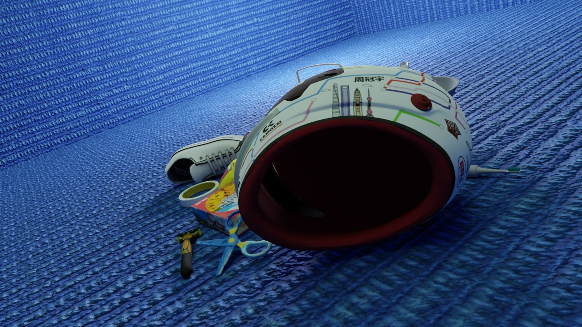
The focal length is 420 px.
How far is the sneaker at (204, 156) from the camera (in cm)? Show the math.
Opposite edges: (165, 171), (240, 146)
Physical size across the view ~ 19.4 cm
Size in pixels = sqrt((240 - 165)**2 + (171 - 146)**2) = 79 px
Distance from the camera = focal length * physical size / size in pixels = 420 * 19.4 / 79 = 103.1 cm
